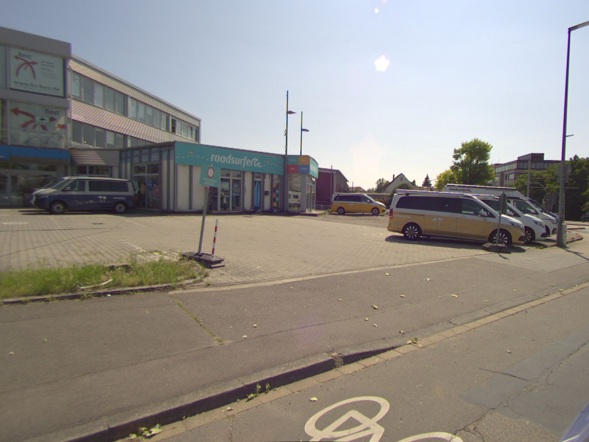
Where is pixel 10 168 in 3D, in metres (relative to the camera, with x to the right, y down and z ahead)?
(-19.40, -3.45, 25.87)

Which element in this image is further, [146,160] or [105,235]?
[146,160]

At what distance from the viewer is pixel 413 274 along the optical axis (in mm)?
7724

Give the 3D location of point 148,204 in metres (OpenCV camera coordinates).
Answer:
(-9.66, -1.04, 24.73)

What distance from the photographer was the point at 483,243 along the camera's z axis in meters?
14.0

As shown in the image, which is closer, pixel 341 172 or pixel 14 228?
pixel 14 228

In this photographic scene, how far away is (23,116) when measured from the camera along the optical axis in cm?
2453

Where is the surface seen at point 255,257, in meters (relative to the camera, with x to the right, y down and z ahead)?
(-0.91, 0.84, 8.72)

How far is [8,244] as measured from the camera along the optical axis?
29.9 feet

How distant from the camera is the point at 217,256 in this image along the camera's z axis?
863 centimetres

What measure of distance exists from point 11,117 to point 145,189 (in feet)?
30.9

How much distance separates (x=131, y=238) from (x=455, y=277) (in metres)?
8.81

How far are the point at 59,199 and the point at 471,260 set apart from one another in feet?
65.6

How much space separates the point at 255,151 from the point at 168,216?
8.99m

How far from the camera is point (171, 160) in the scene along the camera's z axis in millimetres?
22427

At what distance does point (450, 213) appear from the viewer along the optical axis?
45.3 feet

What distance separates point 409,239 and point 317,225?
5.54 meters

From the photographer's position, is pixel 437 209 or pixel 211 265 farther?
pixel 437 209

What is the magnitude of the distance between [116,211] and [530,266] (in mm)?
20648

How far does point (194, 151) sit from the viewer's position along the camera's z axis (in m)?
22.8

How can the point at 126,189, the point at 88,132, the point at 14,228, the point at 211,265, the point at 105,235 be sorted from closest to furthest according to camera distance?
the point at 211,265 → the point at 105,235 → the point at 14,228 → the point at 126,189 → the point at 88,132

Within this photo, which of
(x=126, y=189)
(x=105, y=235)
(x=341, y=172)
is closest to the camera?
(x=105, y=235)

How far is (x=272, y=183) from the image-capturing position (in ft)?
92.6
